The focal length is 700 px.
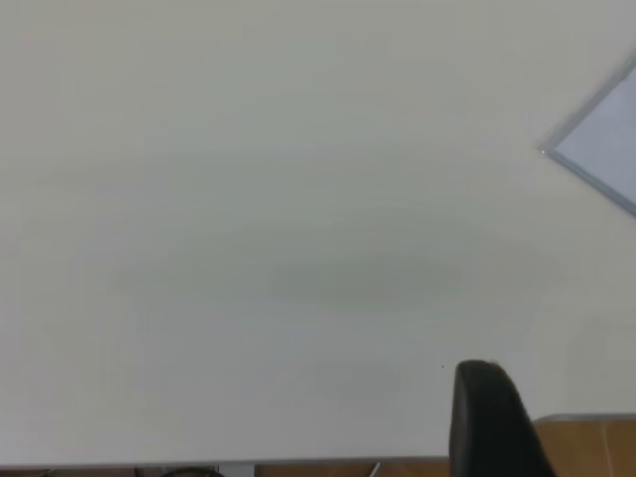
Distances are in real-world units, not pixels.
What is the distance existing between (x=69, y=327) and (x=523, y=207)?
319 millimetres

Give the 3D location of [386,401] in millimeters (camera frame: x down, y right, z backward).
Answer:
(102, 43, -440)

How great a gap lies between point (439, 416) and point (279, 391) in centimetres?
10.1

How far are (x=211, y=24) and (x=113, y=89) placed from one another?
9.5cm

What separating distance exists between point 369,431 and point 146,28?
366 millimetres

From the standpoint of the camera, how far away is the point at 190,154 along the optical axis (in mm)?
525

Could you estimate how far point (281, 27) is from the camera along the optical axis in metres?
0.572

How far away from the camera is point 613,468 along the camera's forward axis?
129.0 cm

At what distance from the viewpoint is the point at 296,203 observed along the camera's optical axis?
50.3cm

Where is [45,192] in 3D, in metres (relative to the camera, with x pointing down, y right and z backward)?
(-0.033, -0.197, -0.517)

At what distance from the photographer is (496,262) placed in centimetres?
47.6

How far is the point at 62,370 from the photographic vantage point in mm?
459

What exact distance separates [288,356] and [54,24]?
34.3 cm

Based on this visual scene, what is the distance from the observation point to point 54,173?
523 millimetres

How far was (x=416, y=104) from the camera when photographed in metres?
0.534

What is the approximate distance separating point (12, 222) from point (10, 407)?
0.133 meters

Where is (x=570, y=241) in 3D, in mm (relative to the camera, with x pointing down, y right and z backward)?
(2, 171, -480)

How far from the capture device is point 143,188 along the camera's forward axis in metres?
0.514
